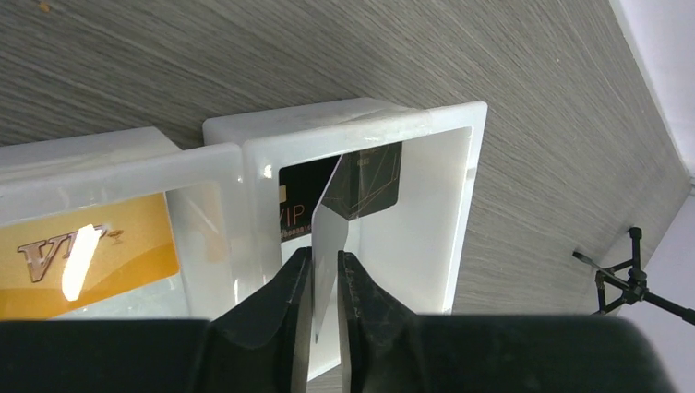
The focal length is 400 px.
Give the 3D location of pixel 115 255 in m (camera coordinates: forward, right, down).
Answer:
(0.152, -0.092, 0.023)

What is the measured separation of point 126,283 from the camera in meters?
0.159

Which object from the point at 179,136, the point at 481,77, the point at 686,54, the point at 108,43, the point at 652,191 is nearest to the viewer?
the point at 108,43

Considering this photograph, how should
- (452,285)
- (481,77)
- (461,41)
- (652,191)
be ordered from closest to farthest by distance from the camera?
(452,285) → (461,41) → (481,77) → (652,191)

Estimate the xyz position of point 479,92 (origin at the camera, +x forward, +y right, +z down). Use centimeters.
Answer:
(30.5, 9.9, -7.8)

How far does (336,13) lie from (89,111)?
0.422 feet

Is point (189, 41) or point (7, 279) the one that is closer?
point (7, 279)

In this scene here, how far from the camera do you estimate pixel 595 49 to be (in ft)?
1.257

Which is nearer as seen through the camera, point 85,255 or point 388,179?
point 85,255

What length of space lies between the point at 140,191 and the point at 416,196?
0.495ft

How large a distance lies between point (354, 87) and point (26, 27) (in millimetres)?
154

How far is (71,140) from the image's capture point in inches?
5.99

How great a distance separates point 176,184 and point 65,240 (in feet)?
0.205

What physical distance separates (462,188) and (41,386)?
7.50 inches

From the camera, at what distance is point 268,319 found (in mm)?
80

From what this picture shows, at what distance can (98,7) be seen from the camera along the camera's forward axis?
0.491ft

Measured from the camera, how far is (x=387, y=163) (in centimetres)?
22.0

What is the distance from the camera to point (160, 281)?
0.194 meters

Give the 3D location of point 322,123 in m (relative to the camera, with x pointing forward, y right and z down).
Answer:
(0.178, -0.011, -0.033)

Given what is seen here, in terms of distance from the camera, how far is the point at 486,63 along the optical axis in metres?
0.298

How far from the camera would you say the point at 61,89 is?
0.497 feet

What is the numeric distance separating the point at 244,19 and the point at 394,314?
15.7 centimetres
